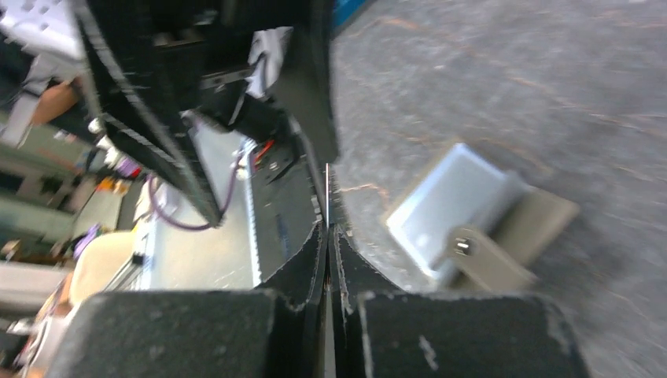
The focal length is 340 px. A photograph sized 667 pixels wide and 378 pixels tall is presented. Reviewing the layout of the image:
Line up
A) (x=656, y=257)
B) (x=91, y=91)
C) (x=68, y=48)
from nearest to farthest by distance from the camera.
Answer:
(x=91, y=91) < (x=656, y=257) < (x=68, y=48)

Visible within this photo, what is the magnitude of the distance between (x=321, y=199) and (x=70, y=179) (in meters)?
5.89

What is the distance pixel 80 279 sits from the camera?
1.22 metres

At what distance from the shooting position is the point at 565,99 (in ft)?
0.81

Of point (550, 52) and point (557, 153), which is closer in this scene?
point (557, 153)

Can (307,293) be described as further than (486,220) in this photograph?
No

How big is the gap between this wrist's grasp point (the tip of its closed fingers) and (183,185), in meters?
0.08

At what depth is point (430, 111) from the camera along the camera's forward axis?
0.33 m

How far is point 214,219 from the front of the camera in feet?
0.58

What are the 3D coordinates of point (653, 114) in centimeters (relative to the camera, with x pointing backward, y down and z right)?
(-20.9, -4.7, 19.9)

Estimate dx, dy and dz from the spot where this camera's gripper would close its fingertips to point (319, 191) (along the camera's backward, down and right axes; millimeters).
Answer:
(-264, -15, -14)

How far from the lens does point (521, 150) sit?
258mm

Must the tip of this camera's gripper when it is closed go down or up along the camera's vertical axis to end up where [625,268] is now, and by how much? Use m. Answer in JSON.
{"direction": "down", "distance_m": 0.027}

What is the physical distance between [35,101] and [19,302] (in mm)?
3331

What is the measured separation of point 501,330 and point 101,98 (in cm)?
18.7

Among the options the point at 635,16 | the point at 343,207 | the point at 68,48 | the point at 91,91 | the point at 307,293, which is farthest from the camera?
the point at 68,48

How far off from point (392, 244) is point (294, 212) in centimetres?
15.4

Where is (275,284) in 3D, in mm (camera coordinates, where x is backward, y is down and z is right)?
(-79, 22, -13)

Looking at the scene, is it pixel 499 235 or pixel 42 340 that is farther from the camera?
pixel 42 340

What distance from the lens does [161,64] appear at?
0.15 meters

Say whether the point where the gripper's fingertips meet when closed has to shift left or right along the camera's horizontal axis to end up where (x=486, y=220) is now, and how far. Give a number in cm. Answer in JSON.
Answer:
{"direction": "right", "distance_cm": 11.5}

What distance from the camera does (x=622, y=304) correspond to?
0.19 m

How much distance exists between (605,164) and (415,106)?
0.17 m

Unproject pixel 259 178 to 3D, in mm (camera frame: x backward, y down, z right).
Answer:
(-507, -18, -108)

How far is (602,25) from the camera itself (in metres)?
0.25

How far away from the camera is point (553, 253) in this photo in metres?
0.22

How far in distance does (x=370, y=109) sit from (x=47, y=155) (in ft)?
18.50
